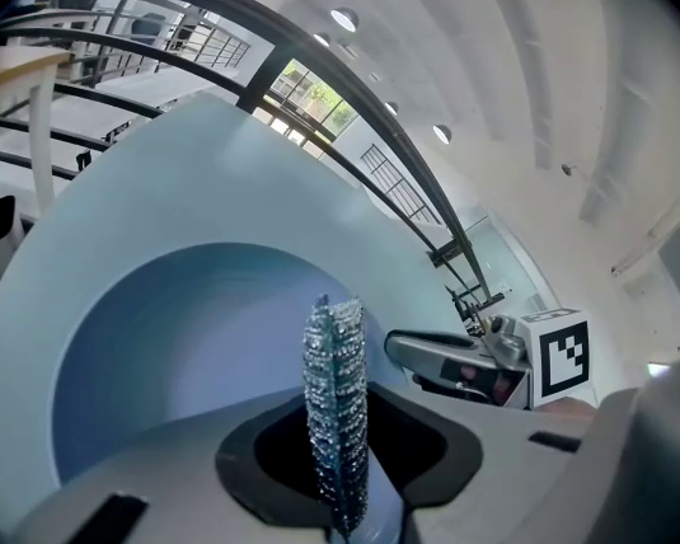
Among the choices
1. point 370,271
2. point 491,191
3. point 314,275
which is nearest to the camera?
point 314,275

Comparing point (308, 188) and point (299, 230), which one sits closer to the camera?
point (299, 230)

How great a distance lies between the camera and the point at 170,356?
0.277 feet

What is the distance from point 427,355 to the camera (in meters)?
0.159

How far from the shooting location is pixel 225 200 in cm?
19.3

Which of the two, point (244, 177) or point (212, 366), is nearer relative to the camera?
point (212, 366)

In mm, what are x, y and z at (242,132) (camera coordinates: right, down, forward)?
(-188, -274, 313)

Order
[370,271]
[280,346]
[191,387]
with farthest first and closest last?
[370,271]
[280,346]
[191,387]

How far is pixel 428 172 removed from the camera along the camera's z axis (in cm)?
77.6

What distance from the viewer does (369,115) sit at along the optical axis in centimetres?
55.4

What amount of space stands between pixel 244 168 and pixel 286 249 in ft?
0.504

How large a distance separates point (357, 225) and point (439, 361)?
1.173 feet

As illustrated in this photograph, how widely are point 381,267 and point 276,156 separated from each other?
319 millimetres

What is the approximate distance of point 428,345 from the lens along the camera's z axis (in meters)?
0.170

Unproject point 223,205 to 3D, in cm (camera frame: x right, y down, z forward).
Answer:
(-12.6, -7.4, 18.7)

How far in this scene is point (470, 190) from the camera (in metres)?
4.626

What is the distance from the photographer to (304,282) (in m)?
0.174

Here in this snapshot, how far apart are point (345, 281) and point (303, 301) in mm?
109

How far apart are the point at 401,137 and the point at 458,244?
3.235ft

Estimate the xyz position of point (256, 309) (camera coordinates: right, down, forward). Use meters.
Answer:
(-0.067, 0.029, 0.143)

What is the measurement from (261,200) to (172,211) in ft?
0.388

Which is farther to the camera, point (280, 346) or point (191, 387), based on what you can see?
point (280, 346)

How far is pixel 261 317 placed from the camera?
143mm
